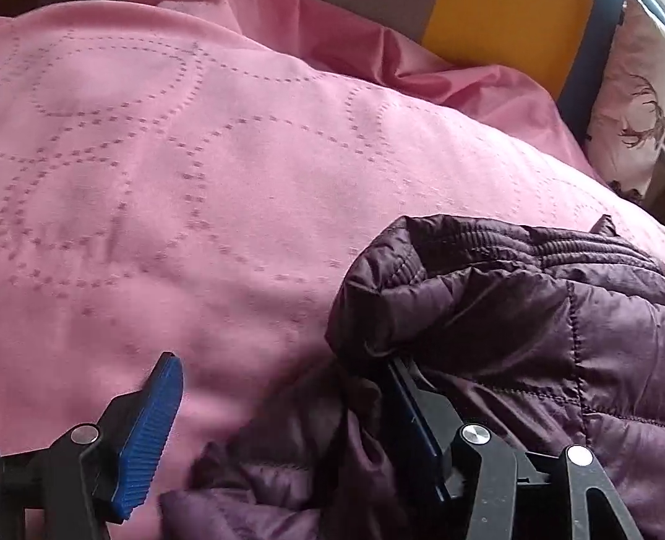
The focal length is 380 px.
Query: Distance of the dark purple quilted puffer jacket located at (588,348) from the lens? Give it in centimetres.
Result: approx. 12.4 cm
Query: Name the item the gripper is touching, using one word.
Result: Jacket
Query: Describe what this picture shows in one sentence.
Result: A gripper with black and blue fingers reaches into a dark purple quilted puffer jacket lying on a pink fabric surface with dotted swirl patterns.
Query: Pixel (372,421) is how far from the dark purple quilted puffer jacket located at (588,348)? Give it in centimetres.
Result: approx. 9.4 cm
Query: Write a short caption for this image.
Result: Gripper handling clothing on pink bedding
